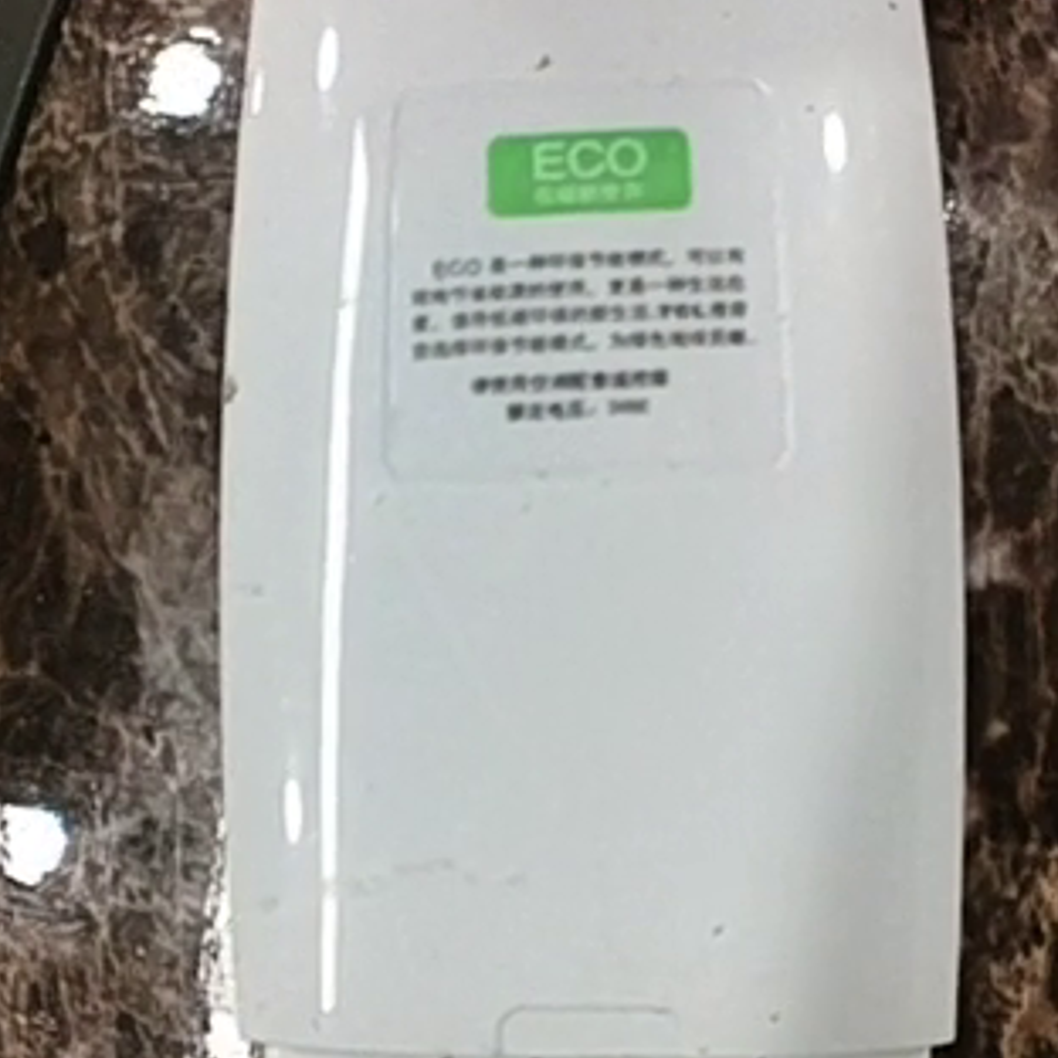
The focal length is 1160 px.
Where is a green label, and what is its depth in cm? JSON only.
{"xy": [567, 174], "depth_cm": 8.0}
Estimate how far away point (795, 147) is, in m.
0.079
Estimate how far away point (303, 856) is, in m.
0.081
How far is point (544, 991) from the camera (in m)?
0.080
